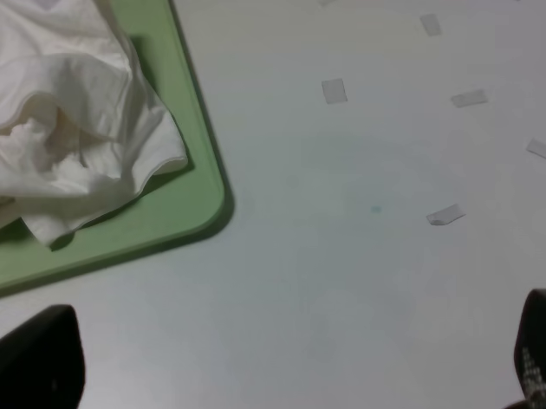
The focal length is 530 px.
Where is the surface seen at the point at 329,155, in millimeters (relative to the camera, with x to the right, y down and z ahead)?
(47, -41, 439)

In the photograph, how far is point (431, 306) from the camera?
364 mm

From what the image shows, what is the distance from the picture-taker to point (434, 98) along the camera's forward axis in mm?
463

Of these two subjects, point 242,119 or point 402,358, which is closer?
point 402,358

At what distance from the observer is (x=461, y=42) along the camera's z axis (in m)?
0.498

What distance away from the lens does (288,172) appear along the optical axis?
432 millimetres

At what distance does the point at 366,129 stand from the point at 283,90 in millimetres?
86

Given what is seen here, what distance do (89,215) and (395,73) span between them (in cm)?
29.3

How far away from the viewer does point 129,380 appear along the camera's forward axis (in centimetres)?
35.2

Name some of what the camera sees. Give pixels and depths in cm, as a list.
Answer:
- tray [169,205]: 42.2 cm

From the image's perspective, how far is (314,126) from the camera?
457 mm

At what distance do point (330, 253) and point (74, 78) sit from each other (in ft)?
0.784

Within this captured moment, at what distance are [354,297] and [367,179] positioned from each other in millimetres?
102

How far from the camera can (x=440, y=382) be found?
1.104 ft

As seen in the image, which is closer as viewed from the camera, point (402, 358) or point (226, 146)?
point (402, 358)

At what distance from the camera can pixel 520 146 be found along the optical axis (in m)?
0.429

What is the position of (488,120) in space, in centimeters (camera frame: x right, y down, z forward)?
(18.0, -7.0, 44.5)
